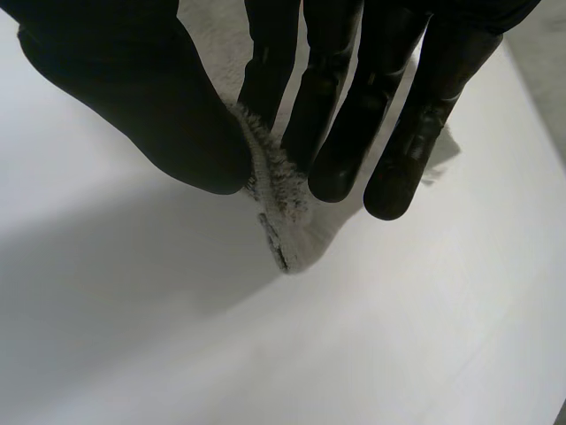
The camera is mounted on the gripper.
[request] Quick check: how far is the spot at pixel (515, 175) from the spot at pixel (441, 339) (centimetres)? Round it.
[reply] Roughly 30 centimeters.
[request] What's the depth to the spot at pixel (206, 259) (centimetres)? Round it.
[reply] I'd estimate 25 centimeters.
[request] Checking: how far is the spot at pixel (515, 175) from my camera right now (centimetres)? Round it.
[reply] The depth is 50 centimeters.
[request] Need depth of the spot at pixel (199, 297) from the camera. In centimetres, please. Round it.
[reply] Estimated at 24 centimeters.
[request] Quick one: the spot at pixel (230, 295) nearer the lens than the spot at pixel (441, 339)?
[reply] Yep.
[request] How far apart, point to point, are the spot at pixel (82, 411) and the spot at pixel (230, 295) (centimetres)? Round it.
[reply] Close to 11 centimeters.
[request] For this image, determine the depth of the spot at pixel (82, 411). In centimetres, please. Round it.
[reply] Its depth is about 20 centimeters.
